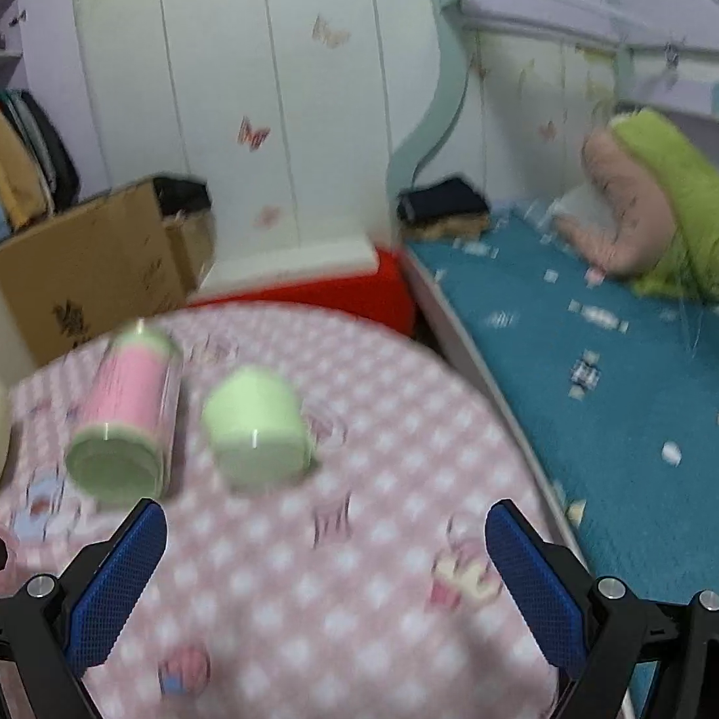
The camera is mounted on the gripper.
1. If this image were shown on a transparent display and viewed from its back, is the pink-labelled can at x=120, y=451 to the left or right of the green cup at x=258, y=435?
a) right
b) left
a
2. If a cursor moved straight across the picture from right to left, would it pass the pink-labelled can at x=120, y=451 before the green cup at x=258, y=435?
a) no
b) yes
a
